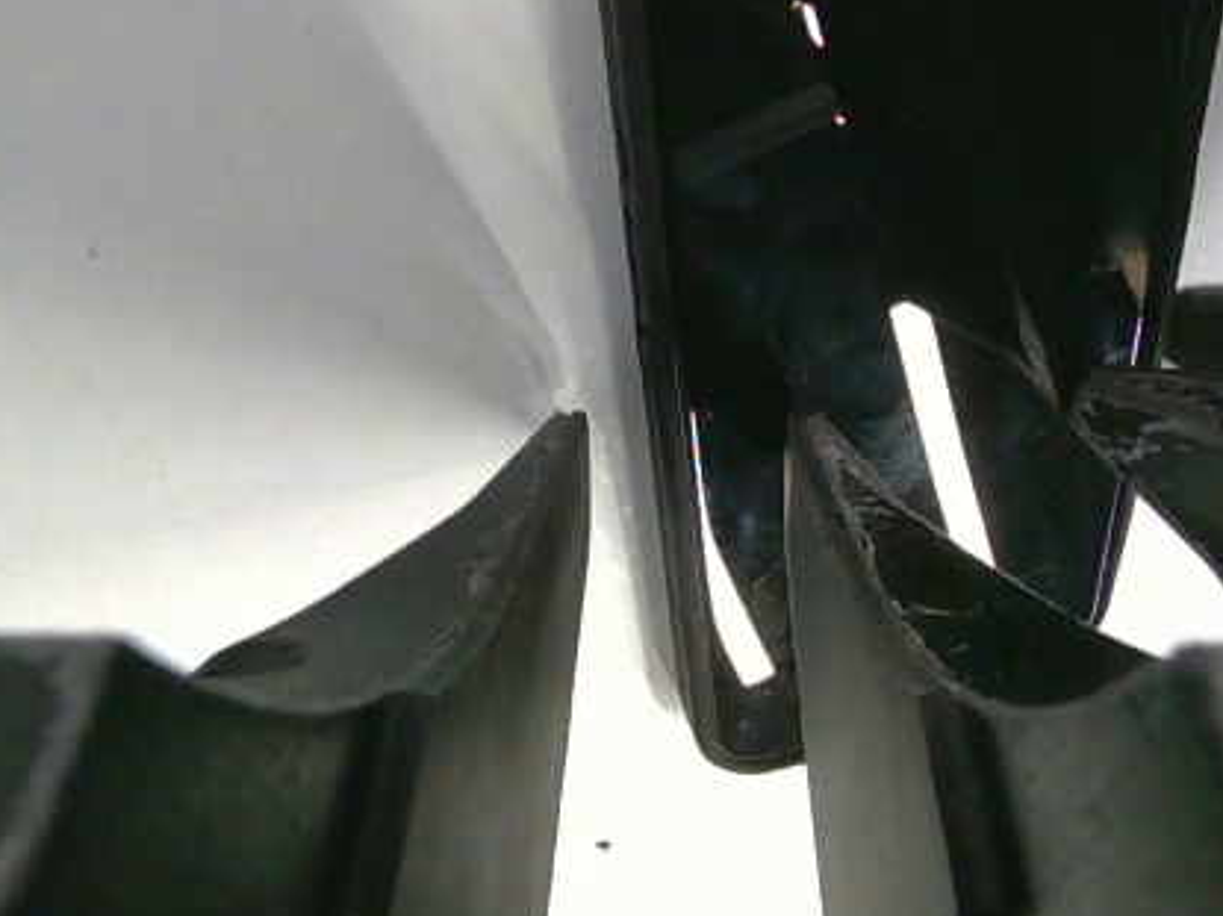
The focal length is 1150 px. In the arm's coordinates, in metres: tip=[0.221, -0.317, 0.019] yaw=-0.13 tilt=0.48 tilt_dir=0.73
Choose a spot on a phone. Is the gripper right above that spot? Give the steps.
Phone: pixel (926, 89)
Where the gripper would land: (680, 426)
Gap right in the image ≈ 0.027 m
Gap up in the image ≈ 0.045 m
Image right, in the arm's axes = (cos(yaw), sin(yaw)) = (cos(-0.13), sin(-0.13)) = (0.992, -0.130)
Image up, in the arm's axes = (-sin(yaw), cos(yaw)) = (0.130, 0.992)
Move = gap right × image right + gap up × image up = 0.027 × (0.992, -0.130) + 0.045 × (0.130, 0.992) = (0.033, 0.041) m
Target = tip + move = (0.221, -0.317) + (0.033, 0.041) = (0.254, -0.276) m
Distance to move = √(0.033² + 0.041²) = 0.053 m
Lined up (within 0.02 m)? 0.053 ≥ 0.02, so no
